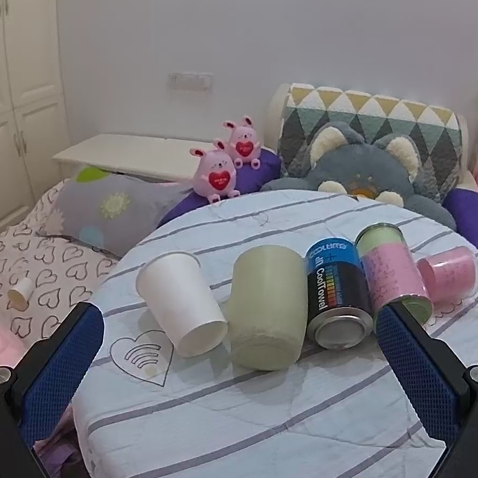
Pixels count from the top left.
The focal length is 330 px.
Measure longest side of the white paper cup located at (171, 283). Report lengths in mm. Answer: approximately 103 mm
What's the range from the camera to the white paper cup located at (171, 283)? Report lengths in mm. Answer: approximately 298 mm
